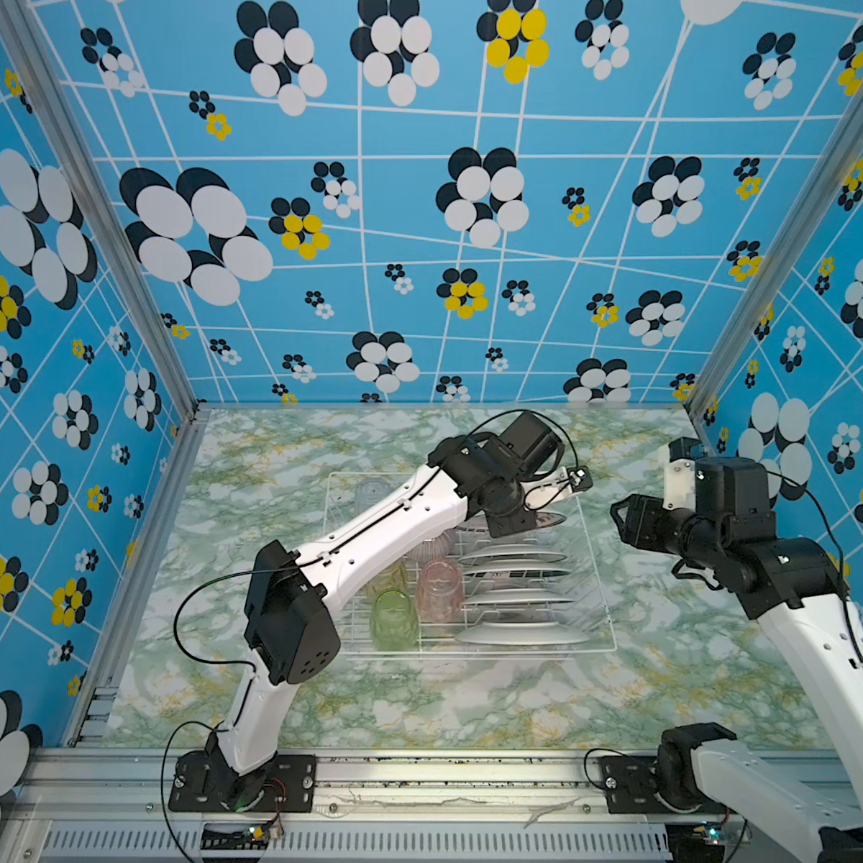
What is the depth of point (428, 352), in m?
1.167
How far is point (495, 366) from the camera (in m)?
1.194
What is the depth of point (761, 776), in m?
0.557
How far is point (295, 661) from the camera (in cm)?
49.2
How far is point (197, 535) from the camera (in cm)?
102.3
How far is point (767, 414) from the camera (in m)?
1.020
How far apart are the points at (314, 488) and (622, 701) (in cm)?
67.3
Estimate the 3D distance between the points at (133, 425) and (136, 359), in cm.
13.2
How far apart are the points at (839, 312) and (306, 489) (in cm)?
98.0
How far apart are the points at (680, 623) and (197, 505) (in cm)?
92.0
